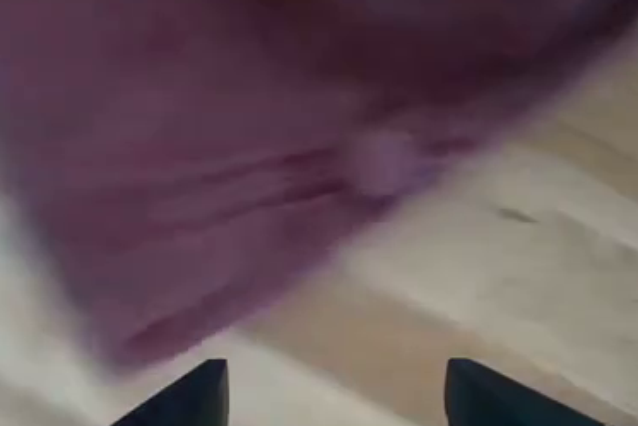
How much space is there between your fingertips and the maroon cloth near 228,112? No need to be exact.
0.08 meters.
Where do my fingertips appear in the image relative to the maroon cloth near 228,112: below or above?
Below.
